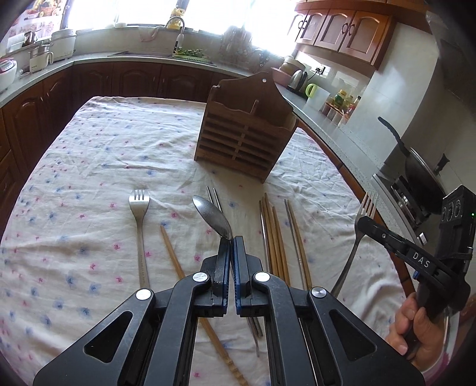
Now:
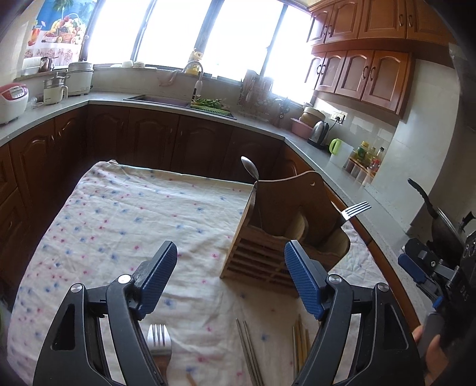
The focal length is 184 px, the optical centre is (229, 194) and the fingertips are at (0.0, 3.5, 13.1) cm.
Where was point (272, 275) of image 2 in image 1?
[236, 151]
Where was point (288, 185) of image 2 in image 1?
[245, 82]
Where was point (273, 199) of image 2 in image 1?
[233, 92]
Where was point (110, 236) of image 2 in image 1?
[105, 137]
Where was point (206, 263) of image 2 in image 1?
[182, 149]
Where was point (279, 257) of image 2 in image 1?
[239, 129]
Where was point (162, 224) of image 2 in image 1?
[148, 128]
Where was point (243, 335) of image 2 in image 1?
[213, 197]
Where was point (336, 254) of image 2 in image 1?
[287, 128]
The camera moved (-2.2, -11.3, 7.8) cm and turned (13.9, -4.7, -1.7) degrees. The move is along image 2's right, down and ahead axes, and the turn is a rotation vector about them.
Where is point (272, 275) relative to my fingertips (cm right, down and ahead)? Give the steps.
Same point in image 1: (236, 151)
Lens distortion: too large to triangulate
Estimated depth ~ 23.9 cm
Right of the camera ~ 6.2 cm
Down from the camera ~ 11.5 cm
From the fingertips = (right, down, depth) - fingertips = (6.2, 11.5, 23.9) - (0.0, 3.5, 13.1) = (6.2, 8.0, 10.8) cm
Between the fingers? no
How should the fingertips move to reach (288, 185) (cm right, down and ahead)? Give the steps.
Same point in image 1: (245, 82)
Lens distortion: too large to triangulate
Estimated depth ~ 23.8 cm
Right of the camera ~ 8.0 cm
Down from the camera ~ -1.2 cm
From the fingertips = (right, down, depth) - fingertips = (8.0, -1.2, 23.8) - (0.0, 3.5, 13.1) = (8.0, -4.7, 10.7) cm
Between the fingers? no
